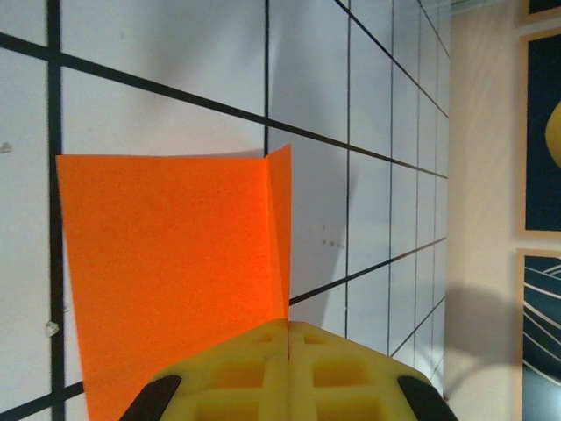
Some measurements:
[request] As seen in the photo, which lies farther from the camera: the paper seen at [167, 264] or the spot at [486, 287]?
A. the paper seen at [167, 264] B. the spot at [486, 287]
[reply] B
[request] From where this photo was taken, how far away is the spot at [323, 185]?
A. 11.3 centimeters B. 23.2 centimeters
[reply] B
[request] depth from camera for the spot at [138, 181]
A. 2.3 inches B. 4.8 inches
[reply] B
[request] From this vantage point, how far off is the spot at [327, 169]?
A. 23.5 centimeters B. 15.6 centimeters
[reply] A
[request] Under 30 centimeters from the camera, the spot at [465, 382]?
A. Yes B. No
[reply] B
